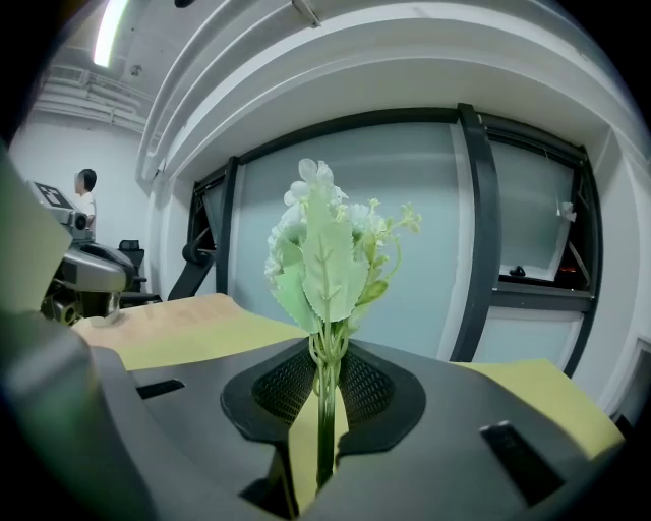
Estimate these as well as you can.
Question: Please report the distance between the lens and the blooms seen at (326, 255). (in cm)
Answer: 8.1 cm

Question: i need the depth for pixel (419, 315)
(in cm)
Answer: 61.9 cm

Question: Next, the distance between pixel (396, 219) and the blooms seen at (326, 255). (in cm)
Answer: 68.7 cm

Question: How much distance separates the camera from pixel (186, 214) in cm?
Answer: 139.7 cm

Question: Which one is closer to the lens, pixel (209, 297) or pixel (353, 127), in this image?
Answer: pixel (209, 297)

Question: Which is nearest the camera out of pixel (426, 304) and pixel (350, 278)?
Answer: pixel (350, 278)

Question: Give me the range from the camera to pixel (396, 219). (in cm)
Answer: 65.8 cm

